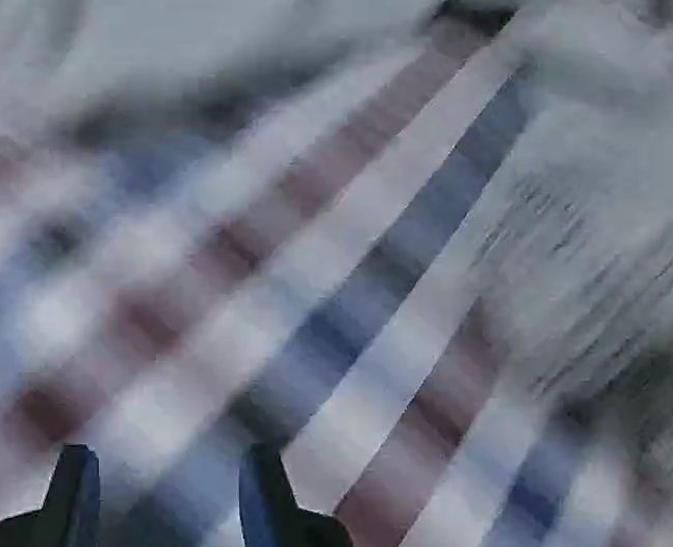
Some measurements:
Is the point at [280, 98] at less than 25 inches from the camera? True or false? true
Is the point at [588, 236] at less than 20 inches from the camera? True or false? true
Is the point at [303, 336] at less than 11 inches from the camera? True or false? true
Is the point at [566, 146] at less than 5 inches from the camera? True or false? false
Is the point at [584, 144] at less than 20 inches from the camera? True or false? true
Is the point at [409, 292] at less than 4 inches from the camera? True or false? false
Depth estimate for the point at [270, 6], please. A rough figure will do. approximately 12 inches
